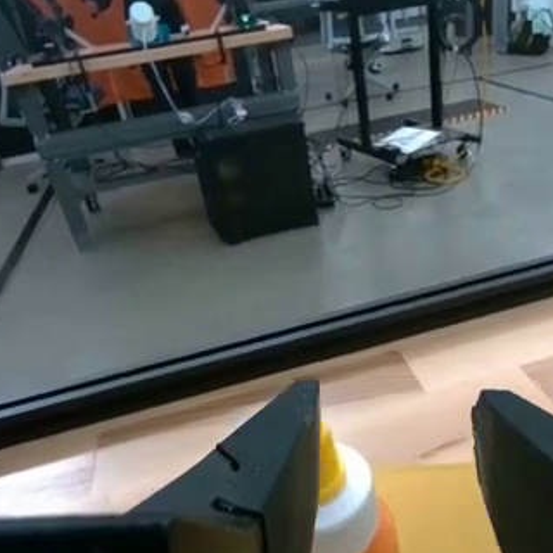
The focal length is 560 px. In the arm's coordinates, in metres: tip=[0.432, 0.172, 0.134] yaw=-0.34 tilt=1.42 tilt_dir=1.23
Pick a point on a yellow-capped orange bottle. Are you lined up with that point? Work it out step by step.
Yellow-capped orange bottle: pixel (348, 522)
Where the gripper would land if lowered vertically: (399, 551)
Offset right in the picture ≈ -0.012 m
Offset up in the picture ≈ -0.003 m
Picture right, in the arm's axes = (cos(yaw), sin(yaw)) = (cos(-0.34), sin(-0.34)) = (0.943, -0.333)
Picture up, in the arm's axes = (-sin(yaw), cos(yaw)) = (0.333, 0.943)
Move = offset right * picture right + offset up * picture up = -0.012 * (0.943, -0.333) + (-0.003) * (0.333, 0.943) = (-0.012, 0.001) m
Target = tip + move = (0.432, 0.172) + (-0.012, 0.001) = (0.420, 0.173) m
Length of the move = sqrt((-0.012)^2 + 0.001^2) = 0.012 m
Lined up (within 0.02 m)? 0.012 < 0.02, so yes
